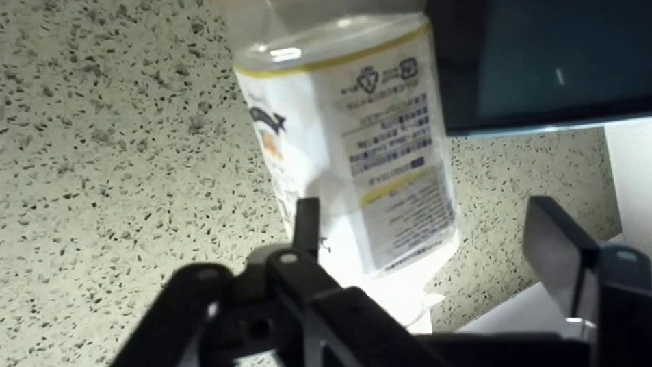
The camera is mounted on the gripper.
depth from camera for point [414, 168]
Give it in cm. Tell me briefly.
15.3 cm, roughly.
Point [109, 42] is further than point [488, 363] by how much? Give it in cm. Tell me briefly.
Roughly 18.2 cm.
what depth is the speckled wall at [64, 166] at
Give it in cm. Tell me briefly.
About 26.4 cm.
What's the distance to point [644, 320] from the camera position? Give it in cm. Tell me briefly.
About 9.1 cm.
Give the 3D distance separating point [414, 168] and the speckled wall at [64, 166]. Give it in cm. Tell me briefly.
Approximately 19.8 cm.
Which is closest to the camera between point [491, 229] and point [618, 66]? Tell me briefly.
That's point [618, 66].
